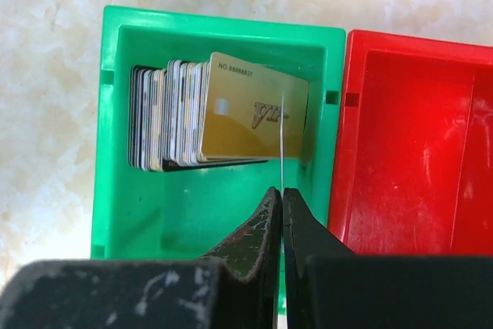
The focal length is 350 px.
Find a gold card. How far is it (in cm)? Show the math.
Location: (246, 86)
Edges: (248, 157), (261, 65)
Span in pixels = √((261 - 248)² + (157 - 65)²) = 93 px
Actual span ≈ 5.4 cm
Distance from the camera = focal length · actual span / span in pixels = 350 · 5.4 / 93 = 20.3 cm
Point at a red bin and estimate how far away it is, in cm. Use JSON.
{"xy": [453, 119], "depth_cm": 25.6}
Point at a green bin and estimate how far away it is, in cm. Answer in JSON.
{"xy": [166, 213], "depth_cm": 24.8}
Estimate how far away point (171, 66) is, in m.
0.180
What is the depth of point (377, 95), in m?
0.251
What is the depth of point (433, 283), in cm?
3.2
